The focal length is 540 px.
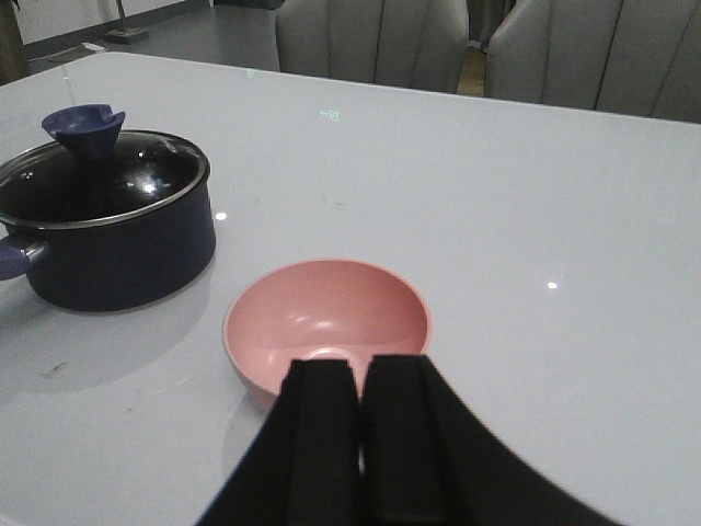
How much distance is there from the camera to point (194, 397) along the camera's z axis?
0.375 meters

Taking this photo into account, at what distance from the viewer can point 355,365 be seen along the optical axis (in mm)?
383

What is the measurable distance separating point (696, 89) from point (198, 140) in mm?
918

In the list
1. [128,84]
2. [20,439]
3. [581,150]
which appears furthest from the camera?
[128,84]

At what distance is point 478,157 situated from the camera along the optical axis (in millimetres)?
683

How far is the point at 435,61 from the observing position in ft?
4.013

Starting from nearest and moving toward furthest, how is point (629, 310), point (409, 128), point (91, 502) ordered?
point (91, 502) → point (629, 310) → point (409, 128)

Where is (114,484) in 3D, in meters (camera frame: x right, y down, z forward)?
(-0.138, 0.139, 0.322)

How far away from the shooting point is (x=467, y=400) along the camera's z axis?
369 mm

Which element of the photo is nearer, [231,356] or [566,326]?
[231,356]

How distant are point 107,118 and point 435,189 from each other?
34.5 cm

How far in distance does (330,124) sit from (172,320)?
433 millimetres

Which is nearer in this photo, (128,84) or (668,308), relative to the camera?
(668,308)

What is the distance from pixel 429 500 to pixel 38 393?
384 mm

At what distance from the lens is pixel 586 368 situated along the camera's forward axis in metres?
0.393

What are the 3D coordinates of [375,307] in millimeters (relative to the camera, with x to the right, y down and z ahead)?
(20, 42, 395)

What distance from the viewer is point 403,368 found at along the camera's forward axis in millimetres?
107

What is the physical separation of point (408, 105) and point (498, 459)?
0.802m

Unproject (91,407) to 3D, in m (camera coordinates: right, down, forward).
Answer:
(-0.174, 0.107, 0.369)

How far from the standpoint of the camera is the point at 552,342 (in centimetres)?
41.5

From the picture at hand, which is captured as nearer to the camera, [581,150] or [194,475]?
[194,475]

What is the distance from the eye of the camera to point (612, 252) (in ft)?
1.675

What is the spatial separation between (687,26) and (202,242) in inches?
41.02
